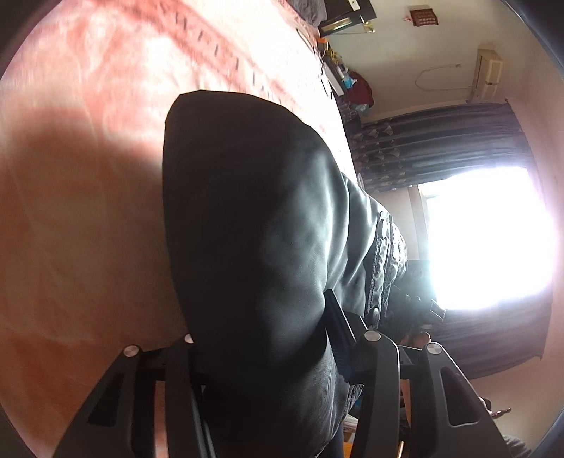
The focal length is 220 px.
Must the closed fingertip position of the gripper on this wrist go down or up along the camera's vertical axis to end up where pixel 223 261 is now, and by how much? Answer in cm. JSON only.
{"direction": "up", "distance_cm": 2.7}

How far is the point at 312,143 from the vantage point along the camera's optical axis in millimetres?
90

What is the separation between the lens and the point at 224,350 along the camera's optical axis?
6.8 centimetres

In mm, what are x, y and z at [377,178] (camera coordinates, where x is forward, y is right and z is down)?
(2315, 1133, -723)

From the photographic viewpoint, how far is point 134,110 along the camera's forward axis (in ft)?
0.378

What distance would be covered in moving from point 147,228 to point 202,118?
85 millimetres

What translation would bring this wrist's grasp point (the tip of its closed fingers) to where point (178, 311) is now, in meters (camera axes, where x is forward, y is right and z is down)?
(0.005, -0.073, 0.016)

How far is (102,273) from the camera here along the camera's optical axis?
9.4 cm

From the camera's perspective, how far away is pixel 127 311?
0.340 ft

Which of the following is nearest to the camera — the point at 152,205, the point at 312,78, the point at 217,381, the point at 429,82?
the point at 217,381

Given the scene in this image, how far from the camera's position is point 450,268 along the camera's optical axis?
1.971 meters

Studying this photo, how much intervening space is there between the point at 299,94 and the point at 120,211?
47.6cm

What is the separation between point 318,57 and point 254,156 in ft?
4.138

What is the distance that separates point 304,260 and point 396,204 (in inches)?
102.24

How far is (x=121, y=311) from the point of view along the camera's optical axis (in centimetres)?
10.0

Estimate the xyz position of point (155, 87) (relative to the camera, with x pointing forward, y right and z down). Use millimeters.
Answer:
(129, -108, -131)

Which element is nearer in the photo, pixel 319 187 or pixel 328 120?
pixel 319 187

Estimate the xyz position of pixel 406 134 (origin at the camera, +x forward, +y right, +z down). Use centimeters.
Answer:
(209.5, 152.3, -127.1)

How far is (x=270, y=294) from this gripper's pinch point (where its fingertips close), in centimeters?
6.0

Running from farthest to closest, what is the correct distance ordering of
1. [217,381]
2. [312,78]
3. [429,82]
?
[429,82]
[312,78]
[217,381]

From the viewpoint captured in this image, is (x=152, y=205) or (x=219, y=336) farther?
(x=152, y=205)

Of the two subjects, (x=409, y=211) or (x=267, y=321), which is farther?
(x=409, y=211)

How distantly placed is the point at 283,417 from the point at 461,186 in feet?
9.463

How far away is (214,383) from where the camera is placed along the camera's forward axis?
67 mm

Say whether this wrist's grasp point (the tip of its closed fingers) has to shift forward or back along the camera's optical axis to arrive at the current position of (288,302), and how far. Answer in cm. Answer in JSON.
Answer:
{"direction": "back", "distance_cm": 5.4}

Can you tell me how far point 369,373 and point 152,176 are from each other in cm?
16.9

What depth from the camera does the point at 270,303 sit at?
0.073 metres
